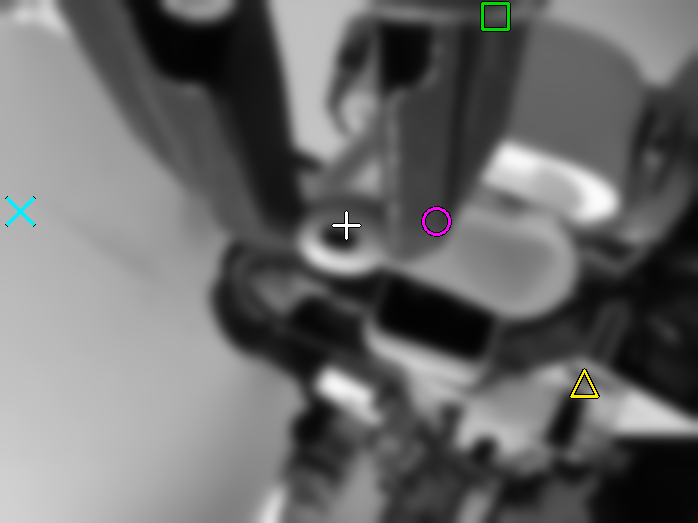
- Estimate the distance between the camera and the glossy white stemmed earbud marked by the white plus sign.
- The estimated depth of the glossy white stemmed earbud marked by the white plus sign from the camera is 0.096 m.
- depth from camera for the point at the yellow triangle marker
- The range from the camera to the point at the yellow triangle marker is 1.631 m.
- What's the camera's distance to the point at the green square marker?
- Relative to the camera, the point at the green square marker sits at a depth of 0.046 m.
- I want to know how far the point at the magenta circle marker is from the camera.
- The scene depth at the point at the magenta circle marker is 0.076 m.
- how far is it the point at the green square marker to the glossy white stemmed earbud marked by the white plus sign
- The point at the green square marker and the glossy white stemmed earbud marked by the white plus sign sit about 0.053 m from each other.
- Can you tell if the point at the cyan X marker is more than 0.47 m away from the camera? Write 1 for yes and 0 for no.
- 1
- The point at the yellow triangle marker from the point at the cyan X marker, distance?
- The segment joining the point at the yellow triangle marker and the point at the cyan X marker has a length of 1.484 m.
